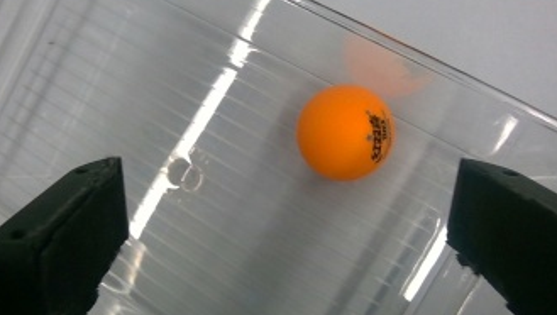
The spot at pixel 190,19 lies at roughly 19.0 centimetres from the camera.
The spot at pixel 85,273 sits 7.1 centimetres from the camera.
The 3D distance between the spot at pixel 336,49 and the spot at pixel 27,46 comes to 17.6 centimetres.
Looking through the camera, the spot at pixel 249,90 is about 18.6 centimetres away.
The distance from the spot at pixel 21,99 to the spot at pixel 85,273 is 18.1 centimetres.
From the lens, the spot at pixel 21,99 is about 20.2 centimetres away.
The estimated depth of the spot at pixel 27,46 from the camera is 20.2 centimetres.
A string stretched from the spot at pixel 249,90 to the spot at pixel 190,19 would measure 5.1 centimetres.
